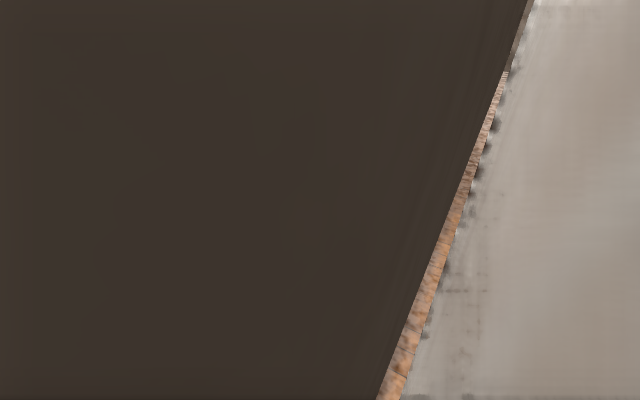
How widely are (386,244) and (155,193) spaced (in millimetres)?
304

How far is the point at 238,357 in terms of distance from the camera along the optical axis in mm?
124

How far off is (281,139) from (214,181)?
0.100 ft

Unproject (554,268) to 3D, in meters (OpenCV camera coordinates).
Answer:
(0.050, 0.015, 0.066)

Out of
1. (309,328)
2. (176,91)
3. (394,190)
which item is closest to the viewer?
(176,91)

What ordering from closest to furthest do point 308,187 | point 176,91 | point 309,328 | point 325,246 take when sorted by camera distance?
point 176,91 < point 308,187 < point 325,246 < point 309,328

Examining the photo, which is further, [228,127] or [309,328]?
[309,328]

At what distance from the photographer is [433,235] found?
125.2cm

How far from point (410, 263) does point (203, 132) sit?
2.253ft

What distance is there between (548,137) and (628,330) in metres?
0.106

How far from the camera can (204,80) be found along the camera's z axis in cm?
7.0

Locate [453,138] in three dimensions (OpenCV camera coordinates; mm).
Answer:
(295, -136, 684)

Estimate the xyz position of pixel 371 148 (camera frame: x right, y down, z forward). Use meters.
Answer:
(0.032, -0.032, 0.192)

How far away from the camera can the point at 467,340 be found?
0.464 ft

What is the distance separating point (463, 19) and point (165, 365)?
0.402m

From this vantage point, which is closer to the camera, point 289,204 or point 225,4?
point 225,4

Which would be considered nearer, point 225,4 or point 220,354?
point 225,4

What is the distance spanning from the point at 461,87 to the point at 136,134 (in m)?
0.561

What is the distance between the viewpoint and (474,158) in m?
2.730

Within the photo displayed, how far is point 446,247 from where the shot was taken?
1867 mm

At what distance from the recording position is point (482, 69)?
0.813 metres

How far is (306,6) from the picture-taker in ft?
0.308

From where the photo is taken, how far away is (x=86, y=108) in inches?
2.03
